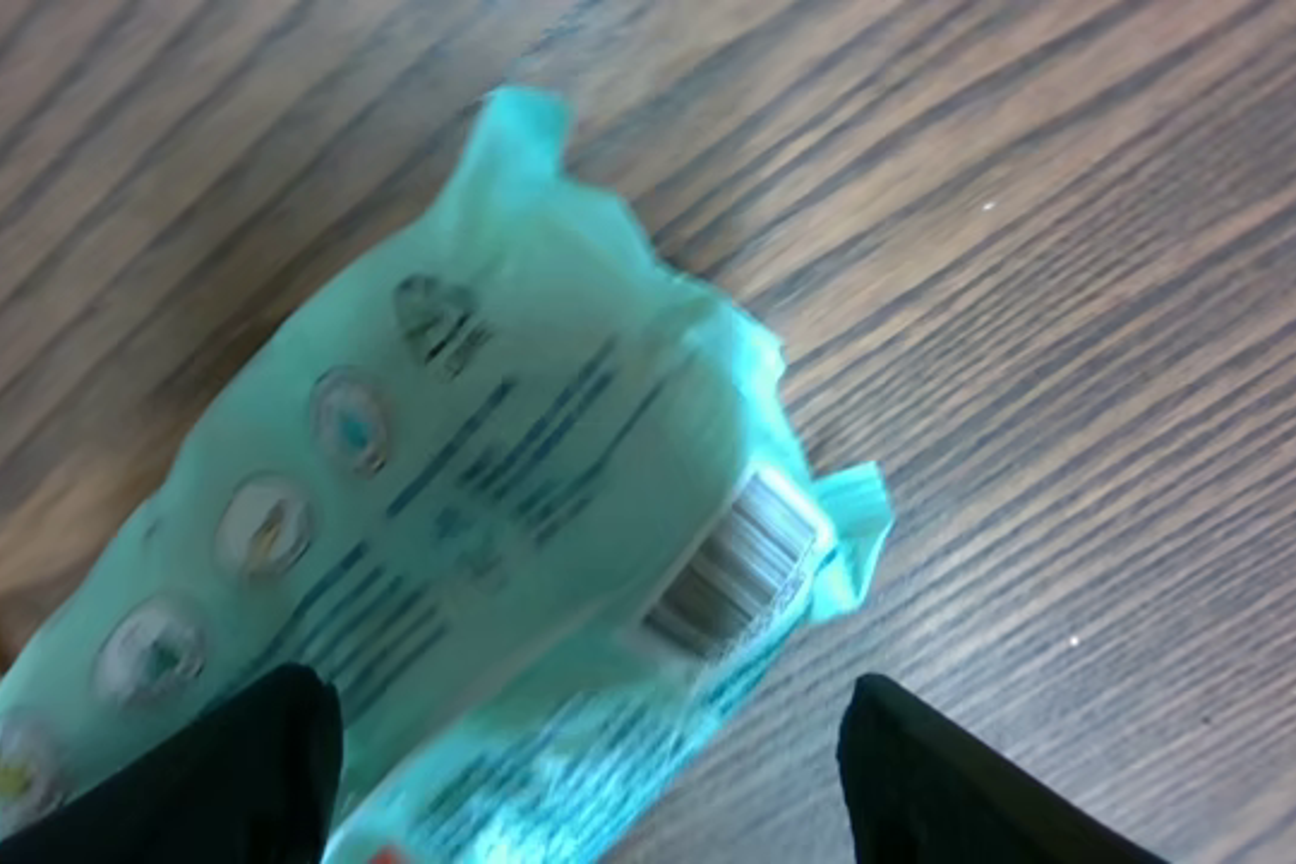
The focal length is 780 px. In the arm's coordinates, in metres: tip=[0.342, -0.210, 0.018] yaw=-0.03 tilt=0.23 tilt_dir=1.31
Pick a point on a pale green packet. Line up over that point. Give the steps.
Pale green packet: at (490, 512)
Spot straight below the gripper: (573, 709)
Gap right in the picture ≈ -0.010 m
Gap up in the picture ≈ 0.024 m
Picture right, in the arm's axes = (cos(yaw), sin(yaw)) = (cos(-0.03), sin(-0.03)) = (1.000, -0.030)
Picture up, in the arm's axes = (-sin(yaw), cos(yaw)) = (0.030, 1.000)
Move = gap right × picture right + gap up × picture up = -0.010 × (1.000, -0.030) + 0.024 × (0.030, 1.000) = (-0.009, 0.024) m
Goal = tip + move = (0.342, -0.210) + (-0.009, 0.024) = (0.333, -0.186) m
Length of the move = √((-0.009)² + 0.024²) = 0.026 m
Lined up before moving (within 0.02 m)? 0.026 ≥ 0.02, so no
